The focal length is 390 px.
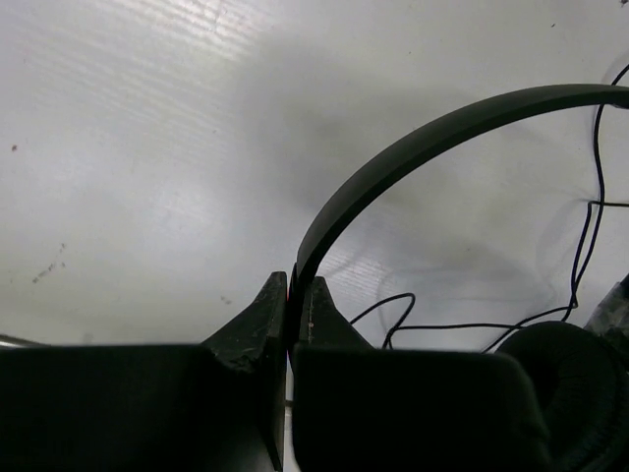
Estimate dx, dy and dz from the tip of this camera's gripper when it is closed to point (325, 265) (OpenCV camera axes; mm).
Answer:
(15, 3, 145)

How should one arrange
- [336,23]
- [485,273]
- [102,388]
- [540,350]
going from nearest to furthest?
[102,388] → [540,350] → [336,23] → [485,273]

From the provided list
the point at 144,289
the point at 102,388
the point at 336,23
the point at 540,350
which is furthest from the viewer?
the point at 144,289

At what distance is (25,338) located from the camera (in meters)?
0.29

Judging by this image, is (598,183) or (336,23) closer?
(336,23)

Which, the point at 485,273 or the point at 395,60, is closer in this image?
the point at 395,60

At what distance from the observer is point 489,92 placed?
0.26 metres

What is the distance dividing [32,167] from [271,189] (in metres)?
0.15

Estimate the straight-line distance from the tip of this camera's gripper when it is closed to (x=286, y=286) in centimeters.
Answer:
2.2

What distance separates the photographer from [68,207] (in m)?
0.25

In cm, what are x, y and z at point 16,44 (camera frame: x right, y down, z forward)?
(-16.6, -10.9, 21.3)

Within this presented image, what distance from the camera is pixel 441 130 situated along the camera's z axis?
0.11 m

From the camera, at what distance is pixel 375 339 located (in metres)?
0.33

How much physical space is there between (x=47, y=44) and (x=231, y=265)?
0.564 ft

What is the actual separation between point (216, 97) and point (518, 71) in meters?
0.20

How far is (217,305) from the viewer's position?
29.7 cm

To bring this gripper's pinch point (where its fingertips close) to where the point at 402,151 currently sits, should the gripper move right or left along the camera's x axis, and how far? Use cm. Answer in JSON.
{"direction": "right", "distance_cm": 3.2}

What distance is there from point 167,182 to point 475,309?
266mm

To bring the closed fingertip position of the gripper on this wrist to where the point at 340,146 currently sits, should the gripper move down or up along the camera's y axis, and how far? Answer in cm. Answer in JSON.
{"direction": "up", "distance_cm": 7.9}

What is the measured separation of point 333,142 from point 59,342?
25.6cm

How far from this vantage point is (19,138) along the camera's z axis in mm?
232

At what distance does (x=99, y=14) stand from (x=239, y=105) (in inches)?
3.48

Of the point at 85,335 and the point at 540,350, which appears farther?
the point at 85,335

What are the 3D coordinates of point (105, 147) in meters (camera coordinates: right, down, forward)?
(-0.131, -0.058, 0.241)

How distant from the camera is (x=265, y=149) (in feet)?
0.83

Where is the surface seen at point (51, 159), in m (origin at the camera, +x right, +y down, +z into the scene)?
(-0.165, -0.050, 0.240)

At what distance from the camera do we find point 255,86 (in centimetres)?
23.7
